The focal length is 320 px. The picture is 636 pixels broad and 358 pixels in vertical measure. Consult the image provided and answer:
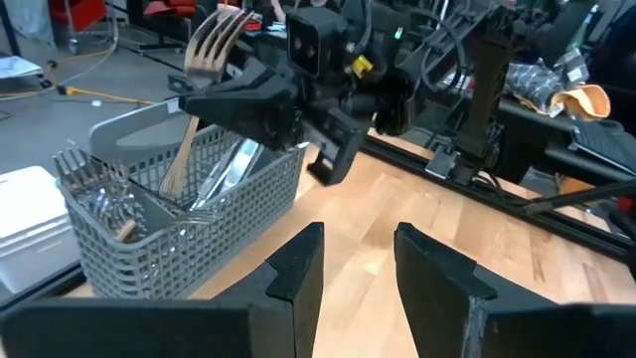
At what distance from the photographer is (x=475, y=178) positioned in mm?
770

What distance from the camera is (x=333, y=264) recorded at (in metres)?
0.481

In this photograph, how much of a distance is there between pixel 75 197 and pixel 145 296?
11.7 cm

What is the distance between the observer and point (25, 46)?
299.7cm

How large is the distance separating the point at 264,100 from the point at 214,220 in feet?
0.571

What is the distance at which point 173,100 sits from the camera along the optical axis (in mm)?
354

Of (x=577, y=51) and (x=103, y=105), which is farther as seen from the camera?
(x=103, y=105)

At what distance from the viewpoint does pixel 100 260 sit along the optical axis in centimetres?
29.2

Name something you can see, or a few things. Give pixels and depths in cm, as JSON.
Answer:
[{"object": "silver fork", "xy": [204, 74], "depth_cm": 30.9}]

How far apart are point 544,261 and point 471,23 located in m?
0.452

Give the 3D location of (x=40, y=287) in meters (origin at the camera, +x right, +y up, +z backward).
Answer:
(-0.302, -0.113, -0.343)

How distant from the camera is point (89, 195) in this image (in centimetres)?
27.9

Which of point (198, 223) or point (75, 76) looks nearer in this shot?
point (198, 223)

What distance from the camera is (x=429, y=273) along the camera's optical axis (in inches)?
2.89

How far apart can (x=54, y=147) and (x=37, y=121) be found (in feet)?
1.248

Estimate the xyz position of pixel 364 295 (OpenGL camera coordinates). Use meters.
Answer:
(0.060, -0.156, -0.443)

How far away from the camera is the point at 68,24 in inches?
121.43

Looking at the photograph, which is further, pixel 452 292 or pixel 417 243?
pixel 417 243
